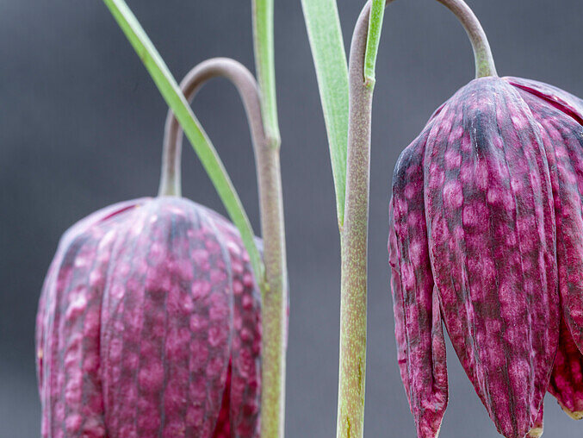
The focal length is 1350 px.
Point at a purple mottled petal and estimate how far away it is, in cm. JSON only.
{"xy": [495, 248], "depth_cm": 13.6}
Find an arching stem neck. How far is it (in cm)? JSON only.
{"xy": [189, 94], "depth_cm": 18.2}
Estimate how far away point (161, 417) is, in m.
0.160
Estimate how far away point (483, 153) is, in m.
0.137
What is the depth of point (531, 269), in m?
0.136
